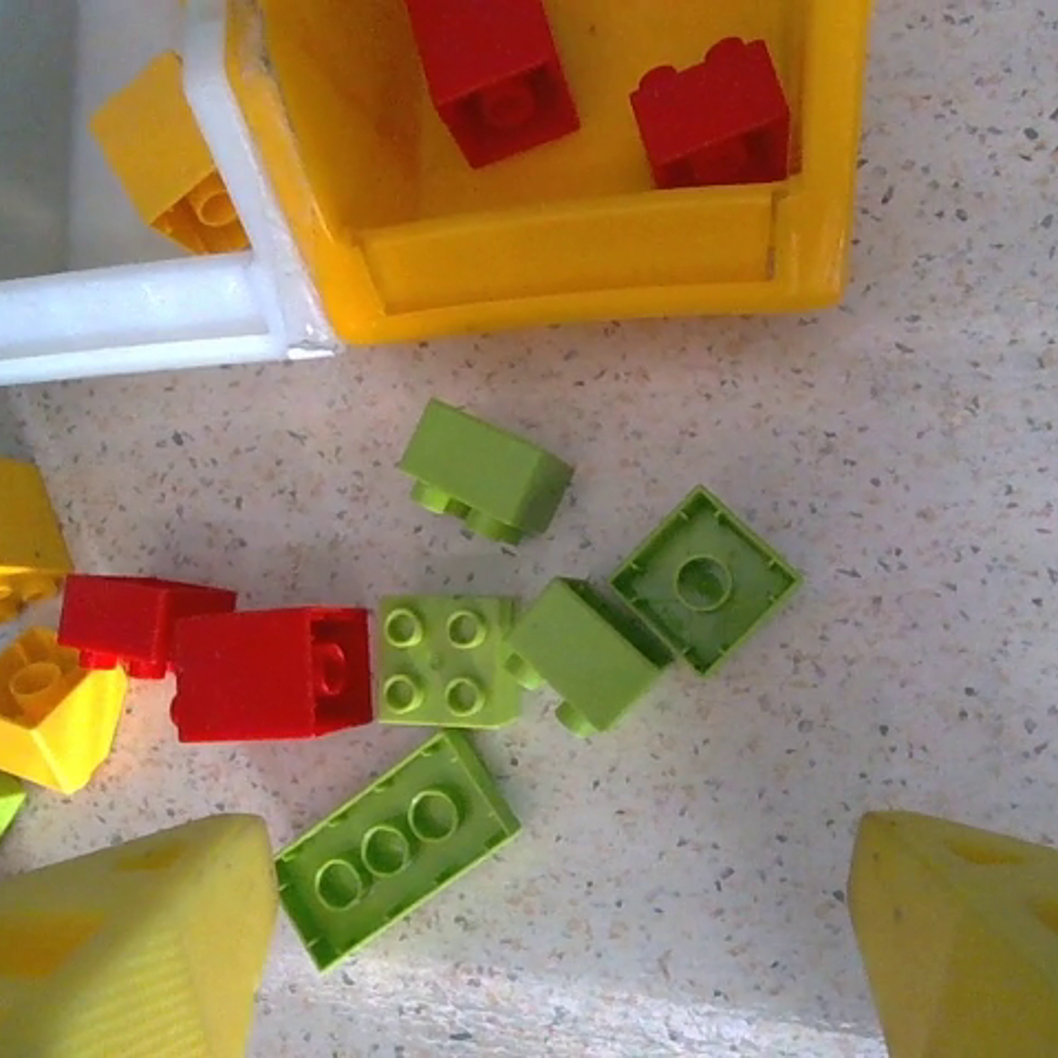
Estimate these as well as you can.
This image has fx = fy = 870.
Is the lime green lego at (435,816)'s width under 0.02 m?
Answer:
No
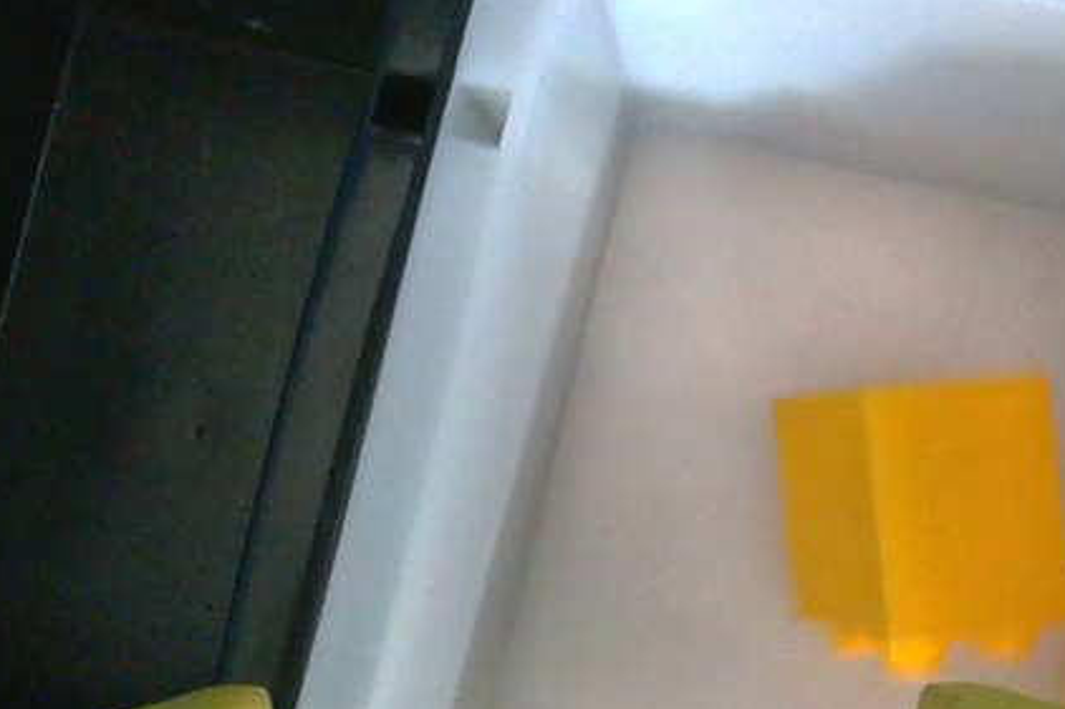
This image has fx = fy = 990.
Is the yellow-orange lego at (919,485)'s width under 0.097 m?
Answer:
Yes
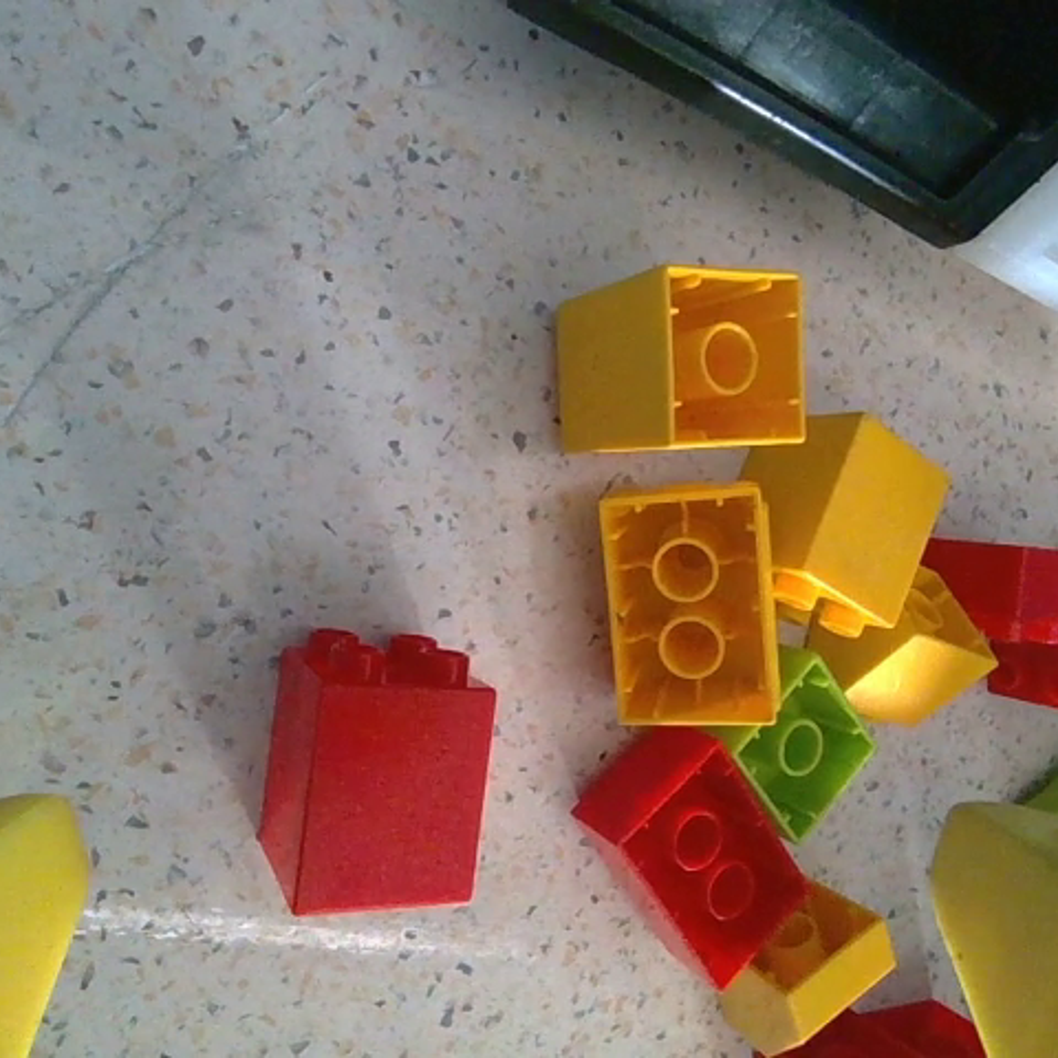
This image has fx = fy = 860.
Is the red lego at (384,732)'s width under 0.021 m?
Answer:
No
